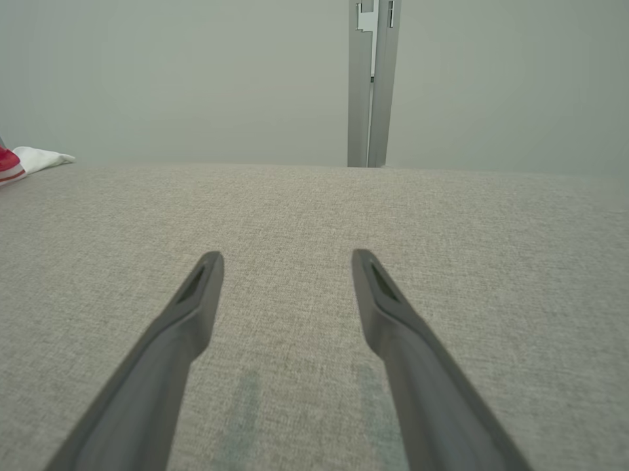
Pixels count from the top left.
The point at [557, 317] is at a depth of 16 cm.
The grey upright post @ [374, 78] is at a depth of 53 cm.
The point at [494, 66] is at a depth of 49 cm.
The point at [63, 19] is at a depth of 54 cm.
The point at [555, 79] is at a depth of 48 cm.
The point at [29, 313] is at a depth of 16 cm.
